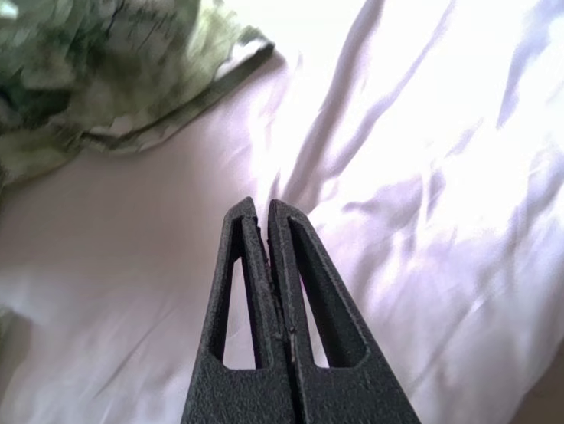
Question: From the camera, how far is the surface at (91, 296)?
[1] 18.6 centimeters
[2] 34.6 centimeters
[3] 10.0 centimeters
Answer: [2] 34.6 centimeters

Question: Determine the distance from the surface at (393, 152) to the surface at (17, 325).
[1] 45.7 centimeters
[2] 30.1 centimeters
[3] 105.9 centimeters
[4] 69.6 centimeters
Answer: [2] 30.1 centimeters

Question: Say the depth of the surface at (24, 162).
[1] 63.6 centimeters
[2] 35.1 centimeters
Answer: [2] 35.1 centimeters

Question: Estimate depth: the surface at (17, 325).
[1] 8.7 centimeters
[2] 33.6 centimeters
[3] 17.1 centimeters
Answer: [2] 33.6 centimeters

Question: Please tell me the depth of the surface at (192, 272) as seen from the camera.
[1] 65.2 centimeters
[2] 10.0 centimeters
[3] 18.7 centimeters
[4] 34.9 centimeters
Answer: [4] 34.9 centimeters

